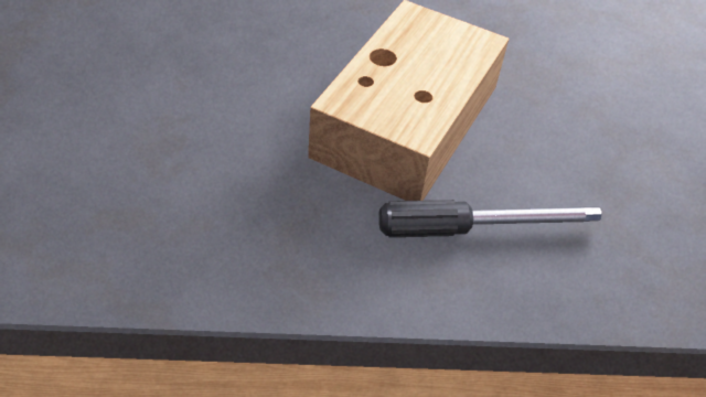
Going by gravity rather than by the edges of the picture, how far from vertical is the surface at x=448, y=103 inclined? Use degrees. 90
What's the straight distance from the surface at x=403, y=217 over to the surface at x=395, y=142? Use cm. 4
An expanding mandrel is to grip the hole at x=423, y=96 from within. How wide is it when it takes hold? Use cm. 1
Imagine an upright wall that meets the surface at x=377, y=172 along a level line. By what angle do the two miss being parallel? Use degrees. 0
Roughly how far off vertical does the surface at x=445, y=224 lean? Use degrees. 37
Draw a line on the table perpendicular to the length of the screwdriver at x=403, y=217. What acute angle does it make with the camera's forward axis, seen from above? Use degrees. 5
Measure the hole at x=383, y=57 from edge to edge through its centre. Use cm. 2
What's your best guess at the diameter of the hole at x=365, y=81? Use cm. 1
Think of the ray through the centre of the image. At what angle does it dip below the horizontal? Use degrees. 48
